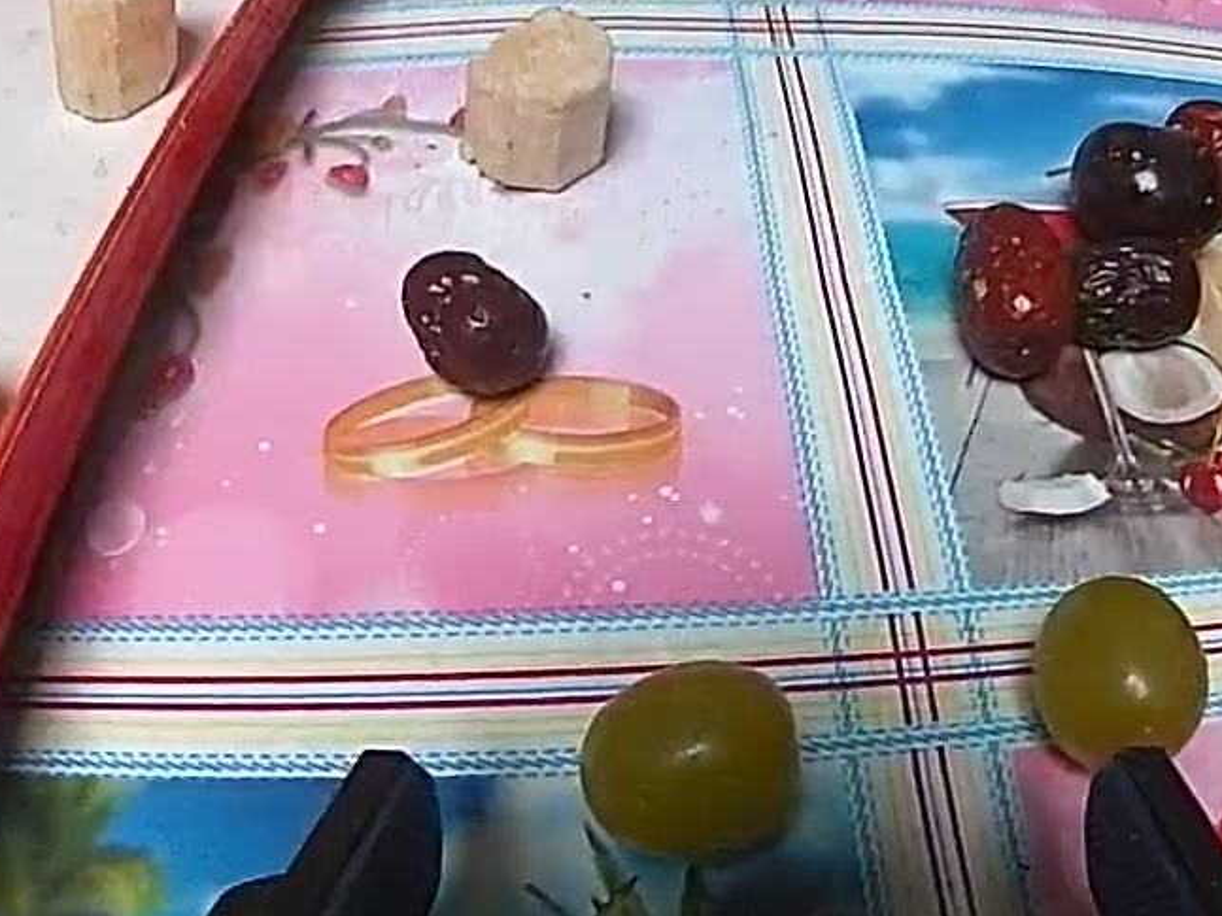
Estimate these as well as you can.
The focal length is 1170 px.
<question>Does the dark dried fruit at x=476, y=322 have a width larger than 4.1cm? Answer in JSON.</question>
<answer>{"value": false}</answer>
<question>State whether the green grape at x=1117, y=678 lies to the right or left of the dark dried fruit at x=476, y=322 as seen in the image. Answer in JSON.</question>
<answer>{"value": "right"}</answer>
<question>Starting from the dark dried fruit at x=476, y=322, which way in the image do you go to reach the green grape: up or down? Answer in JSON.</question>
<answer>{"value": "down"}</answer>
